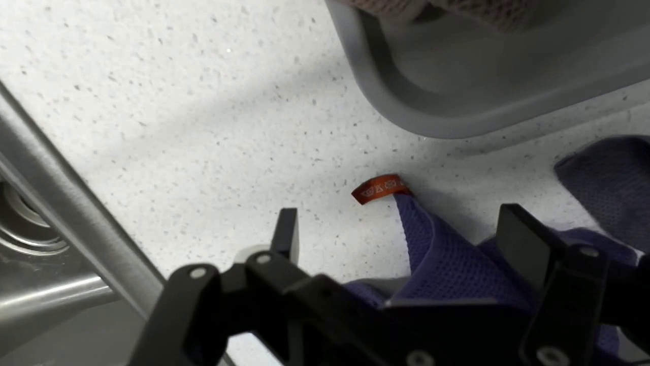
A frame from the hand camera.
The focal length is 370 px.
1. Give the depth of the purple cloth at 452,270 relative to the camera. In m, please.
0.203 m
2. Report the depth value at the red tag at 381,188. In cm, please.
22.9 cm
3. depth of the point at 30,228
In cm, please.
45.2 cm
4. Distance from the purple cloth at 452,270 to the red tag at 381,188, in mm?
62 mm
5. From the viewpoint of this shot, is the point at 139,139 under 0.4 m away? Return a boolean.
true
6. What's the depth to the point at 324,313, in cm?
8.3 cm
